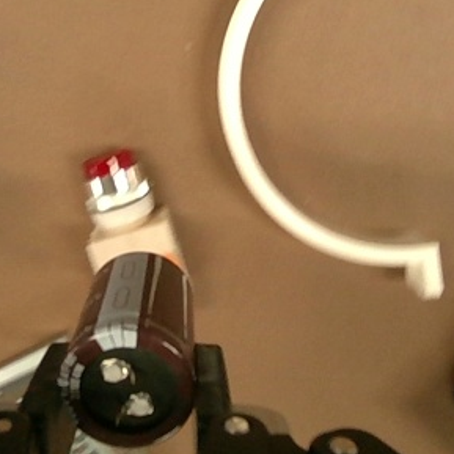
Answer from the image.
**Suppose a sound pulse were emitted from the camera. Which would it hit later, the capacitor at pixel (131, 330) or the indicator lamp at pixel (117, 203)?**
The indicator lamp

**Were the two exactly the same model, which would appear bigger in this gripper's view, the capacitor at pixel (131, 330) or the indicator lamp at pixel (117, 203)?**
The capacitor

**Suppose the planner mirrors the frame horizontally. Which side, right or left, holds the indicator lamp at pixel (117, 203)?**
Right

